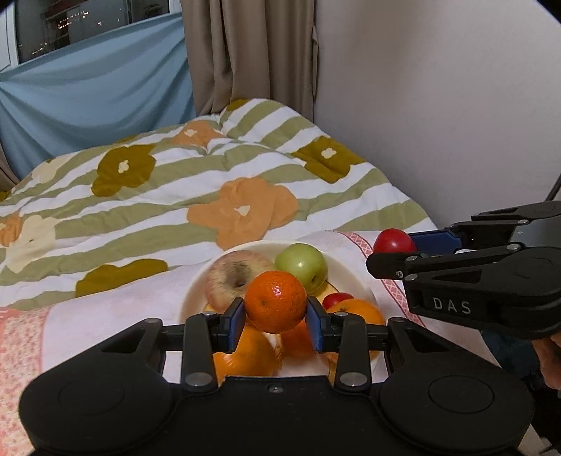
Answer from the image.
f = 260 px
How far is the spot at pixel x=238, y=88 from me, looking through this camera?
102.7 centimeters
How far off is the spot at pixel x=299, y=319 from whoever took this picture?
14.2 centimeters
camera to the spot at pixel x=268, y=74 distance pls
110.5 centimeters
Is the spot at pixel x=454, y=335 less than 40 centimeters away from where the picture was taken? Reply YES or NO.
YES
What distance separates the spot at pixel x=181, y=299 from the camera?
24.4 centimeters
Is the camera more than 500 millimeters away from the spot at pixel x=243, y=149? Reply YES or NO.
YES
